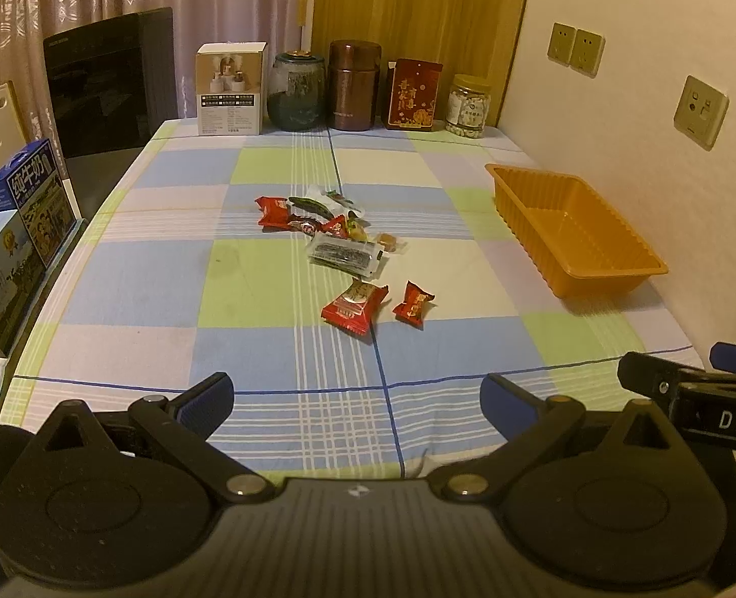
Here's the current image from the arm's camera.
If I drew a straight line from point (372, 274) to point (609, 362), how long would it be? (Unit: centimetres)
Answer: Approximately 30.5 cm
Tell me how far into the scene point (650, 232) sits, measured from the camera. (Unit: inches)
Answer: Approximately 19.3 in
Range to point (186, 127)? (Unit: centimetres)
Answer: Approximately 71.6 cm
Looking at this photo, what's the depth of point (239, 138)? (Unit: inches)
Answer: Approximately 27.1 in
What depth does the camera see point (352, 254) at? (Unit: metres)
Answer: Approximately 0.436 m
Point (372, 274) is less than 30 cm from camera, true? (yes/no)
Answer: No
